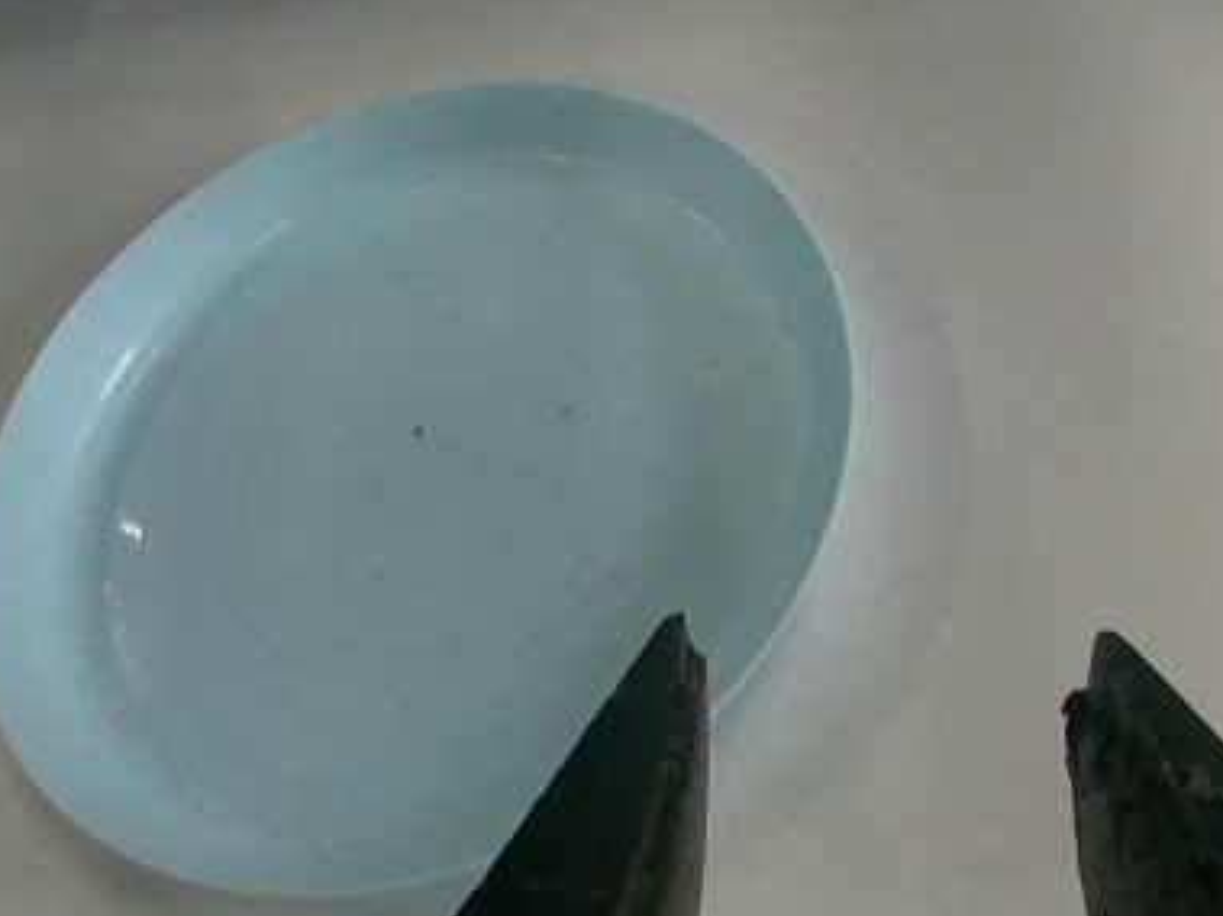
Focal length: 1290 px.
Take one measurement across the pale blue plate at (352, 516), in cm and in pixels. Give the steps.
True size ≈ 18.4 cm
Opposite edges: (13, 744), (798, 218)
Apparent size = √((798 - 13)² + (744 - 218)²) = 945 px
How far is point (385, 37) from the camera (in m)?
0.363
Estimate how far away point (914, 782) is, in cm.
22.6
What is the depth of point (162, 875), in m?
0.238
